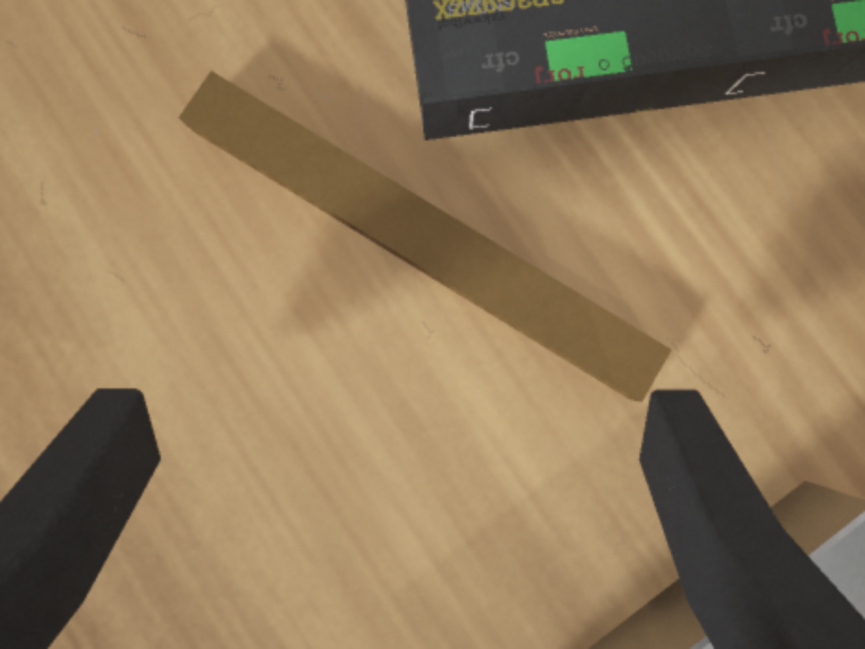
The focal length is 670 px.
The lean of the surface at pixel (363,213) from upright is 90 deg.
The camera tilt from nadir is 3 deg.
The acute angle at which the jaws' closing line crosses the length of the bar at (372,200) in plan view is 32 deg.
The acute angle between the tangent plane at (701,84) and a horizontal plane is 90 deg.
